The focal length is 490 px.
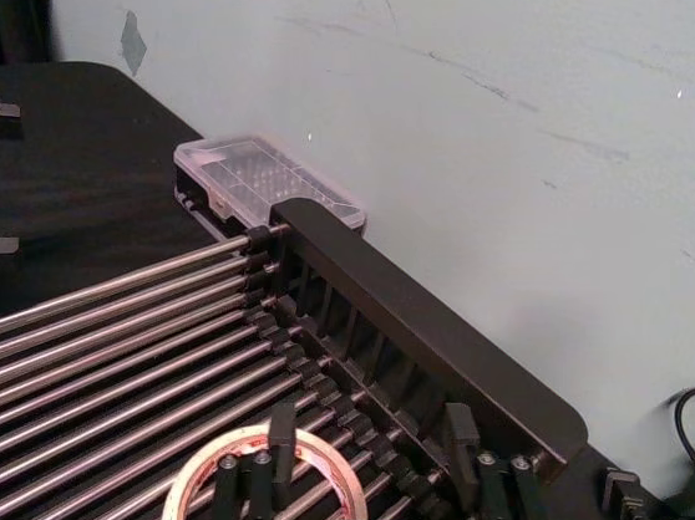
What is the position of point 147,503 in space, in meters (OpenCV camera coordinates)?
(-0.095, 0.116, 0.230)

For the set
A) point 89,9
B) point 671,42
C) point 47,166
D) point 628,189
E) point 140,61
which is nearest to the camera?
point 671,42

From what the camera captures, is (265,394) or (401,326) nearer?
(401,326)

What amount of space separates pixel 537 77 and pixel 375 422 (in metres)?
0.215

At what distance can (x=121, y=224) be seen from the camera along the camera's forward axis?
414 millimetres

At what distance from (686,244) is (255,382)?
0.244 m

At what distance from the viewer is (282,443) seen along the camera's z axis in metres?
0.161

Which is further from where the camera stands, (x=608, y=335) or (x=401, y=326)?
(x=608, y=335)

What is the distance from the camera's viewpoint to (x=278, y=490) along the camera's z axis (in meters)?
0.151

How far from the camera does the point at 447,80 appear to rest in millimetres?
311

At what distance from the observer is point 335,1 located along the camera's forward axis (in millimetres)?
364

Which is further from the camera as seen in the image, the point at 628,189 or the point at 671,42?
the point at 628,189

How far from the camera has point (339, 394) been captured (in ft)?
0.974

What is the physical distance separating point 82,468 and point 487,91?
0.299m

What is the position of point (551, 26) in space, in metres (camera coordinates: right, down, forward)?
(0.106, -0.121, 0.254)

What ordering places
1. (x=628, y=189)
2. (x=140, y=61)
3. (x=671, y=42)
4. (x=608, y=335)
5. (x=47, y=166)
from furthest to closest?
(x=140, y=61), (x=47, y=166), (x=608, y=335), (x=628, y=189), (x=671, y=42)

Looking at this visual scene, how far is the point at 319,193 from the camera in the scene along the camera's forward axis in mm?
415

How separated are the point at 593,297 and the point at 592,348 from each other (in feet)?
0.111

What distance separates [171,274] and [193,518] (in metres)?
0.126

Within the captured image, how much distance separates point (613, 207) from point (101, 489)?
293mm

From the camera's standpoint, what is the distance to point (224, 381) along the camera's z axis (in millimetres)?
298

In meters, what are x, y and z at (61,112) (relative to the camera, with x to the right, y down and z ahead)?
(-0.321, -0.166, 0.556)

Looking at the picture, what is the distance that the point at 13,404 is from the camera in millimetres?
255
